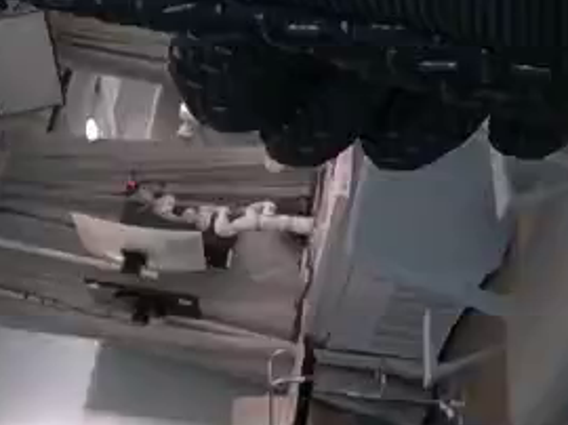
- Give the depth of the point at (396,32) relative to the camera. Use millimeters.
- I'd say 79 mm.
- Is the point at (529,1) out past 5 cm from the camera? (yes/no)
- Yes
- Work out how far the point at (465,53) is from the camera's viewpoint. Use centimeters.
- The depth is 7.7 cm.
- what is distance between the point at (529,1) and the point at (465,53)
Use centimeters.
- It comes to 0.7 cm.
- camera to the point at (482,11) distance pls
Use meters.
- 0.075 m, roughly.
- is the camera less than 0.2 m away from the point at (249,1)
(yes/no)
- Yes
